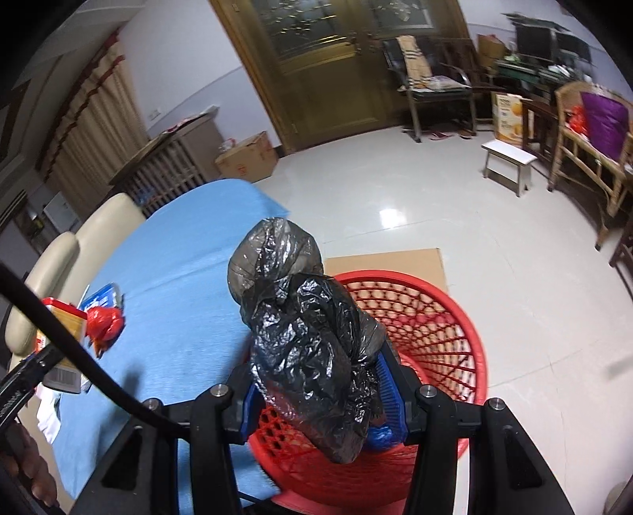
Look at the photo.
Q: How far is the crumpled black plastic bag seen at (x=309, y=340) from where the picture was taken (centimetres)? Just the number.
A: 8.3
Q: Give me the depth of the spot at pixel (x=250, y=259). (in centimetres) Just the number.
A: 10.5
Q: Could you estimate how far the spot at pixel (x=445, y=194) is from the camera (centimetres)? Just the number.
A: 116.7
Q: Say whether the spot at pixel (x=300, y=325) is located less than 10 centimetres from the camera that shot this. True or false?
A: True.
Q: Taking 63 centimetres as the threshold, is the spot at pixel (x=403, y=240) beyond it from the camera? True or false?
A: True.
